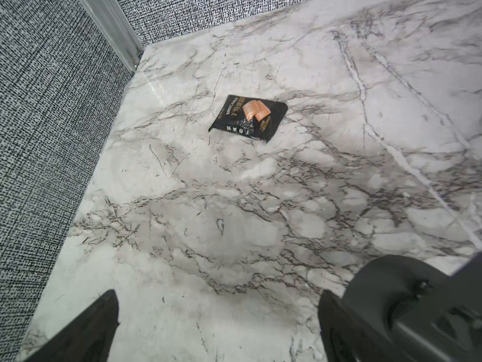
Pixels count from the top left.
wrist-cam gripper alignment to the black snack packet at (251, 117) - Right by 0.040 metres / up by 0.049 metres
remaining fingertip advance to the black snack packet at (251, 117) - 0.165 metres
